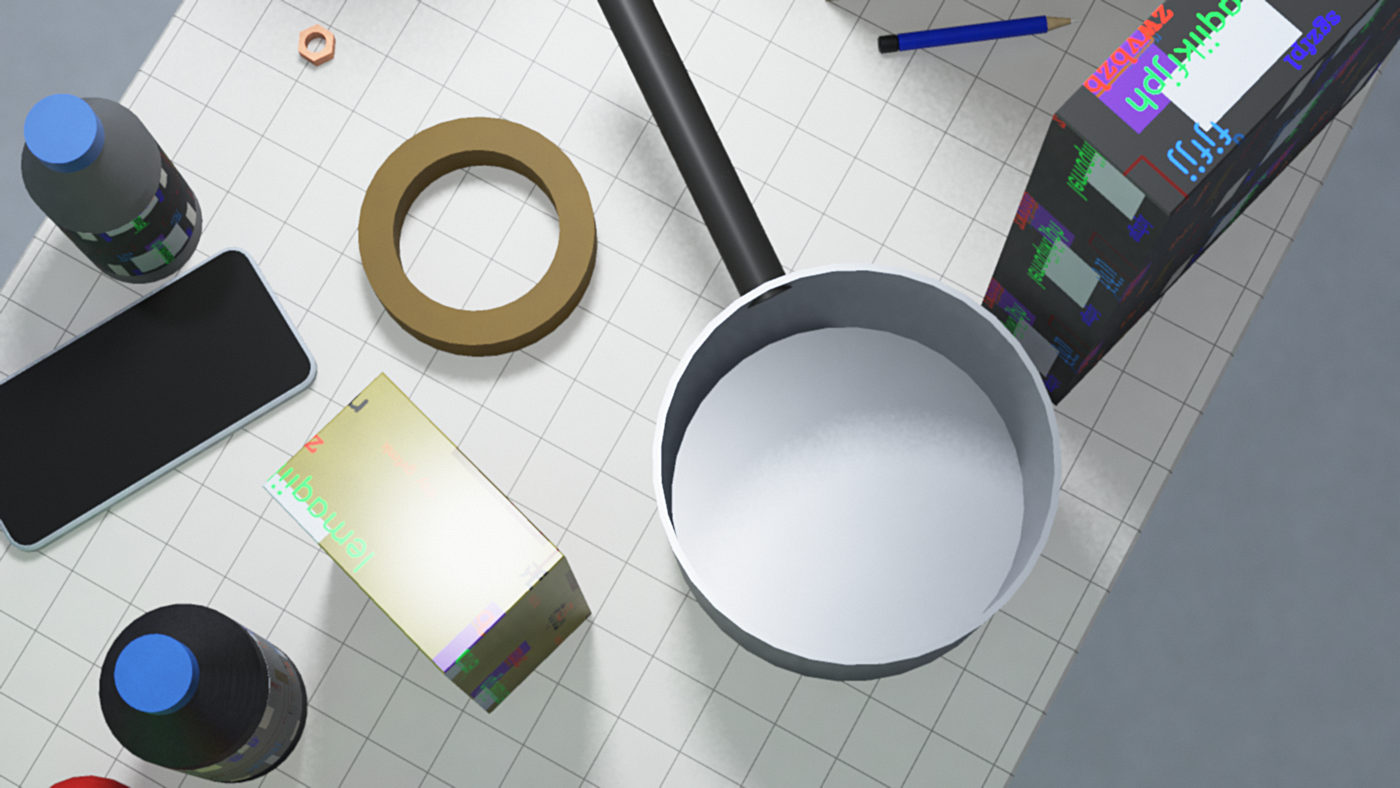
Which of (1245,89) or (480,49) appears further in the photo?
(480,49)

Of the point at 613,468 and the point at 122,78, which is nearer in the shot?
the point at 613,468

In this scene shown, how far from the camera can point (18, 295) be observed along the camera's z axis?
1.144 m

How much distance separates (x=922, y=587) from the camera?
1.105 metres

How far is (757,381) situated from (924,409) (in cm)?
7.7

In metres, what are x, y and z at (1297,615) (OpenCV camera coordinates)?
(0.481, 0.178, 1.985)

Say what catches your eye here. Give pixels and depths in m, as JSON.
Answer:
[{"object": "bottle", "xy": [202, 695], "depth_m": 0.970}, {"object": "phone", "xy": [143, 395], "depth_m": 1.125}]

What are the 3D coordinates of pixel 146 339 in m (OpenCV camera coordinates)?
(-0.254, -0.025, 1.130)

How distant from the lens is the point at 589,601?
111.0 centimetres

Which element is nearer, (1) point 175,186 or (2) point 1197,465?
(1) point 175,186

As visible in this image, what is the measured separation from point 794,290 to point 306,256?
0.241 meters

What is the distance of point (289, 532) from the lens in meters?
1.119

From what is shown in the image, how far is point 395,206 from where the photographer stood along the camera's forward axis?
112.6cm

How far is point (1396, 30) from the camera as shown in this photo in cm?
103.3

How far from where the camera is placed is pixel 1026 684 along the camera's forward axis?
3.604ft

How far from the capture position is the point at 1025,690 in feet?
3.602

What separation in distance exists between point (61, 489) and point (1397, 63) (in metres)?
1.346

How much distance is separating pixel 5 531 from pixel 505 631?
282 millimetres
